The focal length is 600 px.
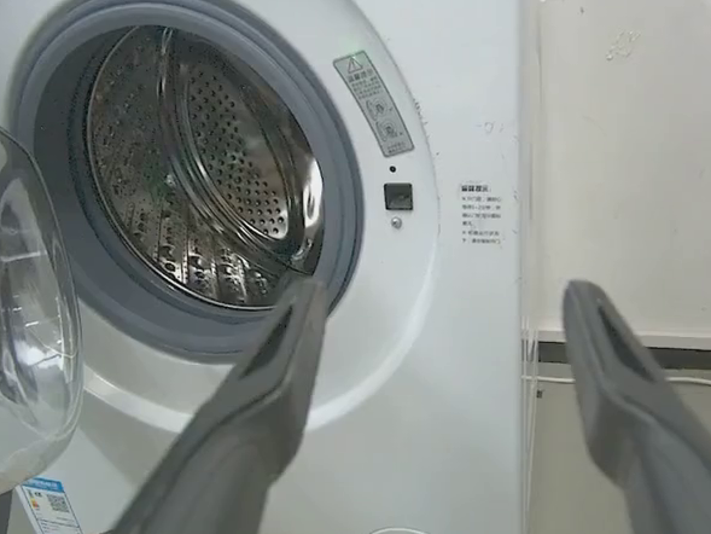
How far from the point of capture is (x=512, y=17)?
1.230 feet

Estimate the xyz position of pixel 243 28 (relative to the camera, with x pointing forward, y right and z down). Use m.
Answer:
(0.455, -0.083, -0.180)

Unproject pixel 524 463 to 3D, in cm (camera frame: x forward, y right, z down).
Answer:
(52.8, 15.5, 18.0)

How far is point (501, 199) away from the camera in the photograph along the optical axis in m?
0.424

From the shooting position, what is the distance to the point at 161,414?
2.097ft

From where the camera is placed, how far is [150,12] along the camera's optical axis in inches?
18.62

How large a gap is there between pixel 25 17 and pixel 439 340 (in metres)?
0.436

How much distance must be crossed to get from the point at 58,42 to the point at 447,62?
0.332 metres

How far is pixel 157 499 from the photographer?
0.239 feet

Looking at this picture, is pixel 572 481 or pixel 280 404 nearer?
pixel 280 404

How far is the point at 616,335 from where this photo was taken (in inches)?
3.47

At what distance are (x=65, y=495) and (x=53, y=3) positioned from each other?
0.545 m

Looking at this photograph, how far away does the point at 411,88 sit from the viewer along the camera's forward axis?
1.361 feet

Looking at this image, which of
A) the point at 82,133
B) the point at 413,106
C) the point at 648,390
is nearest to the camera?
the point at 648,390

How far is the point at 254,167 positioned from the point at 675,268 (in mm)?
688

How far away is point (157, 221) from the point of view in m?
0.725

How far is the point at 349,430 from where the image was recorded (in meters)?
0.556

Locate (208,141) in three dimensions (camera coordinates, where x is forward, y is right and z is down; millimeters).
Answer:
(892, -212, -184)

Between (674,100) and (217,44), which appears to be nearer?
(217,44)

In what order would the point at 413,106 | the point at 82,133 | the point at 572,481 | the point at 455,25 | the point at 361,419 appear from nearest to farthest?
the point at 455,25 → the point at 413,106 → the point at 361,419 → the point at 82,133 → the point at 572,481

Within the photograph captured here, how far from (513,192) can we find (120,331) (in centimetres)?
42.6

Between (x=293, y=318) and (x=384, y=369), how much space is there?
0.435 meters

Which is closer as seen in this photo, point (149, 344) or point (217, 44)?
point (217, 44)
